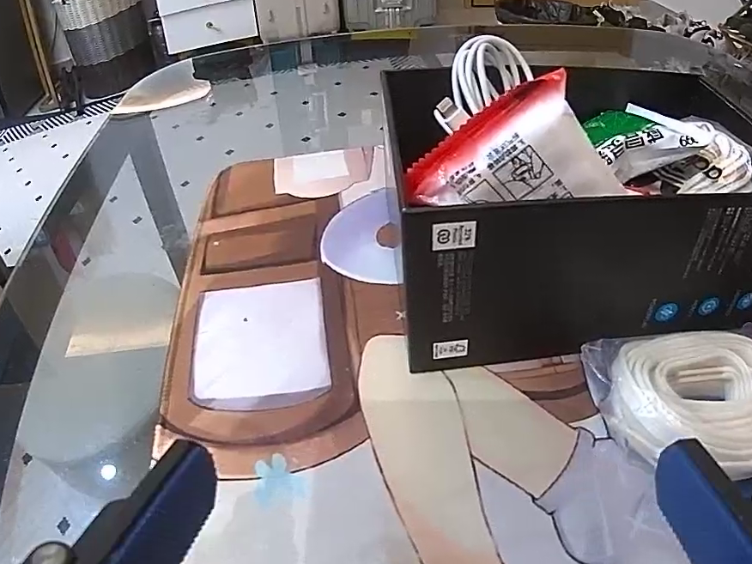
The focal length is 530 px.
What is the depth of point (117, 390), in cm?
19.0
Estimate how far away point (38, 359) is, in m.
0.201
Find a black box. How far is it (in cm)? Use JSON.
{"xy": [500, 282], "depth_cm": 16.6}
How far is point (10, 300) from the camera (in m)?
0.230
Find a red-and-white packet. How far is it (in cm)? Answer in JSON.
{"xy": [524, 147], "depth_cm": 14.7}
